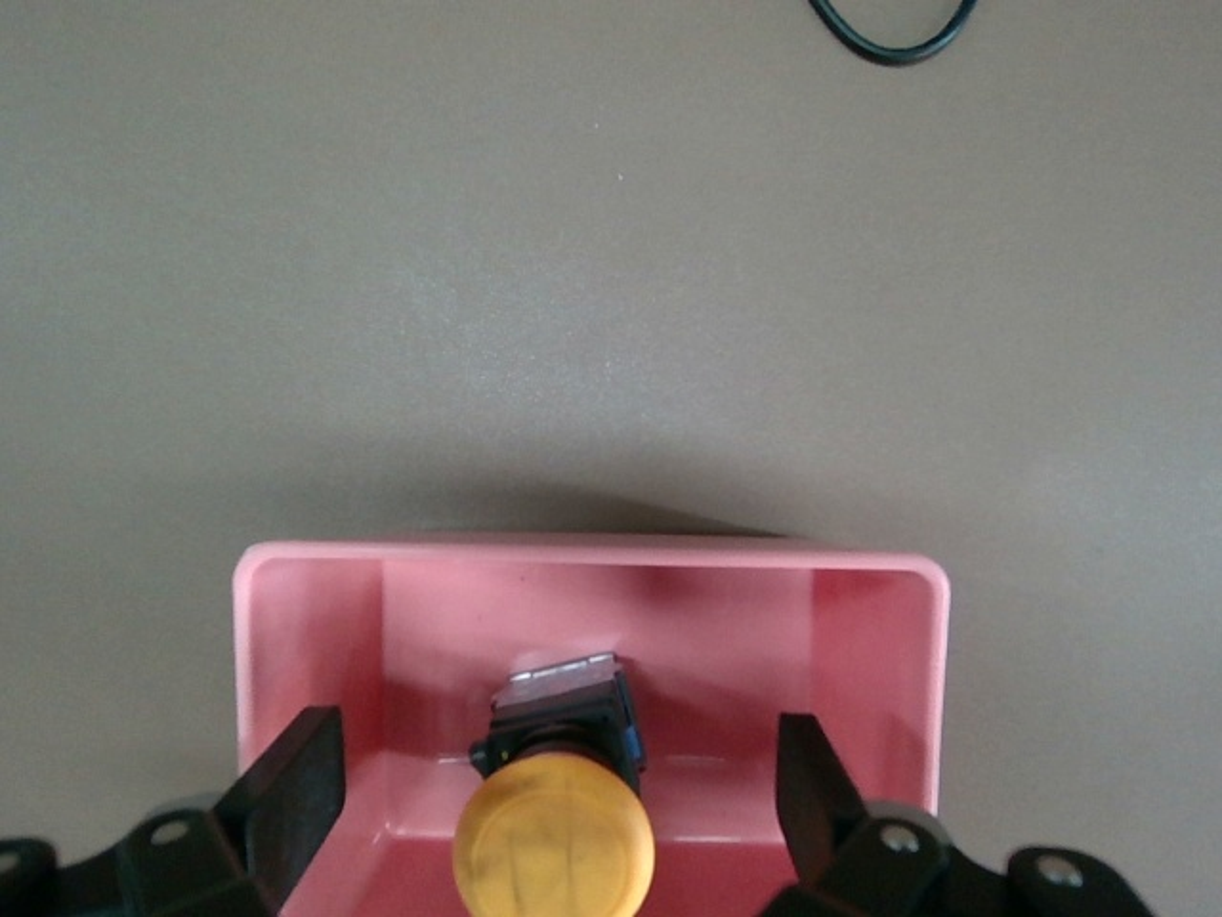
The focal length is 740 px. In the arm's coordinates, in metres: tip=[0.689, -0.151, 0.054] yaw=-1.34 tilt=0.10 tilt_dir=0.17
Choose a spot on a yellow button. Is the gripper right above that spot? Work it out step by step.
Yellow button: at (556, 841)
Where the gripper would land: (567, 730)
Offset right in the picture ≈ -0.002 m
Offset up in the picture ≈ -0.011 m
Picture right, in the arm's axes = (cos(yaw), sin(yaw)) = (cos(-1.34), sin(-1.34)) = (0.229, -0.973)
Picture up, in the arm's axes = (-sin(yaw), cos(yaw)) = (0.973, 0.229)
Move = offset right * picture right + offset up * picture up = -0.002 * (0.229, -0.973) + (-0.011) * (0.973, 0.229) = (-0.011, -0.001) m
New position = tip + move = (0.689, -0.151) + (-0.011, -0.001) = (0.678, -0.152) m
Length of the move = sqrt((-0.011)^2 + (-0.001)^2) = 0.011 m
Lined up (within 0.02 m)? 0.011 < 0.02, so yes
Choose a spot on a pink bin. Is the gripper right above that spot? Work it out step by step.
Pink bin: at (575, 558)
Where the gripper would land: (567, 730)
Offset right in the picture ≈ 0.002 m
Offset up in the picture ≈ 0.040 m
Picture right, in the arm's axes = (cos(yaw), sin(yaw)) = (cos(-1.34), sin(-1.34)) = (0.229, -0.973)
Picture up, in the arm's axes = (-sin(yaw), cos(yaw)) = (0.973, 0.229)
Move = offset right * picture right + offset up * picture up = 0.002 * (0.229, -0.973) + 0.040 * (0.973, 0.229) = (0.039, 0.007) m
New position = tip + move = (0.689, -0.151) + (0.039, 0.007) = (0.728, -0.144) m
Length of the move = sqrt(0.039^2 + 0.007^2) = 0.040 m
Lined up (within 0.02 m)? 0.040 >= 0.02, so no
